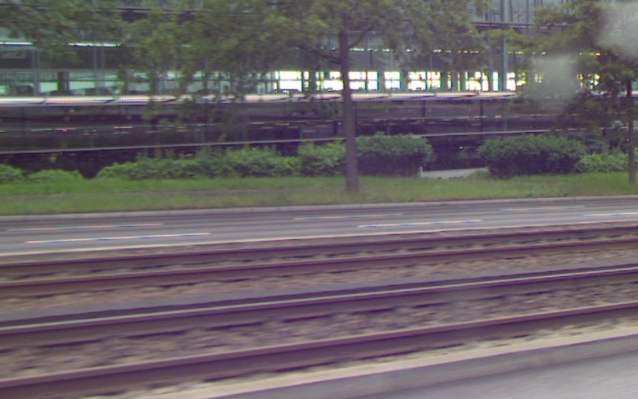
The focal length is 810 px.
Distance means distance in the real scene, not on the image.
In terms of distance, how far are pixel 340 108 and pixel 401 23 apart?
4126mm

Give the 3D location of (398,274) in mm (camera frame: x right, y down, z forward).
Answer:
(864, 775, 8672)

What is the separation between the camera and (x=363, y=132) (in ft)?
109

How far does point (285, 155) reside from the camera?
31.3m

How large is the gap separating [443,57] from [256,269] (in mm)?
16402

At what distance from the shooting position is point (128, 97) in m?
35.5

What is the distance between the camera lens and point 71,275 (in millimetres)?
8541

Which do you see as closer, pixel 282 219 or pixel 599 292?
pixel 599 292

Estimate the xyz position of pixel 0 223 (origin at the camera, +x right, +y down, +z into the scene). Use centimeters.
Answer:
(-617, 42, 1661)

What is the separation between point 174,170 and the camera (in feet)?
96.7

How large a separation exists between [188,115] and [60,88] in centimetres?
1218

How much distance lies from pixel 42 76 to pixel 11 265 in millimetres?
26224

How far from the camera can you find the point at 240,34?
20.8 m

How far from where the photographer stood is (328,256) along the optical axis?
9.75 metres

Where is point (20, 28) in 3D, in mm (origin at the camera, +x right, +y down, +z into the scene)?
(-7256, -4070, 20437)

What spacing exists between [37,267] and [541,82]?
22.6 m

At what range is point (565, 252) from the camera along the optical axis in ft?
34.6

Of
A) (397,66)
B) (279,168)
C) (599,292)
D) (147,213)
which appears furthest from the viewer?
(279,168)

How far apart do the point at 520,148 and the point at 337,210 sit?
1799cm

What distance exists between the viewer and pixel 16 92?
3377 centimetres

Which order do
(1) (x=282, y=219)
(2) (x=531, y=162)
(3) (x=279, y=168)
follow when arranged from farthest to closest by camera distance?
(2) (x=531, y=162) → (3) (x=279, y=168) → (1) (x=282, y=219)

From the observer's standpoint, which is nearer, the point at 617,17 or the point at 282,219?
the point at 282,219

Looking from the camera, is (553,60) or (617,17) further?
(553,60)
